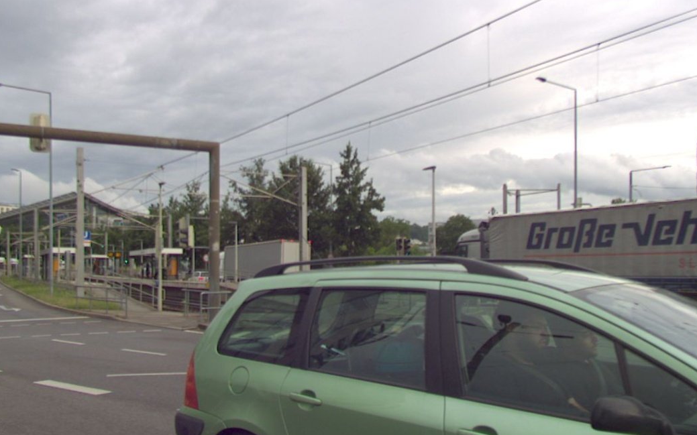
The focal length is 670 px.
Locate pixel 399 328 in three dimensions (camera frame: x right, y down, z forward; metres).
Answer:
(0.26, 0.55, 3.43)

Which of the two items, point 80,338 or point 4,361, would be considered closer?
point 4,361

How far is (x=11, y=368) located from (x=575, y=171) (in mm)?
32870

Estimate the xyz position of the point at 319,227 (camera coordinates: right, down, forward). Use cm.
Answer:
(-313, 108, 7079)

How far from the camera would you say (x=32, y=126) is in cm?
1735

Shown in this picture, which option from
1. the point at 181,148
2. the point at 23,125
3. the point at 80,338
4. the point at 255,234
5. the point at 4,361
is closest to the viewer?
the point at 4,361

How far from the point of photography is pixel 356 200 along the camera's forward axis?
5695 centimetres

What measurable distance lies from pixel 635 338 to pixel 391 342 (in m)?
1.33

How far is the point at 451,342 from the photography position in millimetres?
2949

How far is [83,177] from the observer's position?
105 ft

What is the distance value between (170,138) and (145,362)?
968 cm

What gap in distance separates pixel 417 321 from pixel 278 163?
6552cm

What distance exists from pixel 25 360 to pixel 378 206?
157 ft

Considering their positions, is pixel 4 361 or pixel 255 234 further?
pixel 255 234

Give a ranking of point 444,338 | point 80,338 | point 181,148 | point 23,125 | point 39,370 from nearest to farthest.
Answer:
point 444,338 → point 39,370 → point 80,338 → point 23,125 → point 181,148

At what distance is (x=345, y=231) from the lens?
190 feet

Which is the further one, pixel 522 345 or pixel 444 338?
pixel 444 338

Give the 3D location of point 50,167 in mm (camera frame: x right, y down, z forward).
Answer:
(-16496, -2709, 36243)

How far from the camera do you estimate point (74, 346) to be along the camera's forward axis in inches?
542

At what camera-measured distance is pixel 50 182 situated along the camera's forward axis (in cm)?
3618

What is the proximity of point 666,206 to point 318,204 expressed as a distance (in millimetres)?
44196

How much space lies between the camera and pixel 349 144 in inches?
2355

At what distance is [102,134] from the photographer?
18.2 m
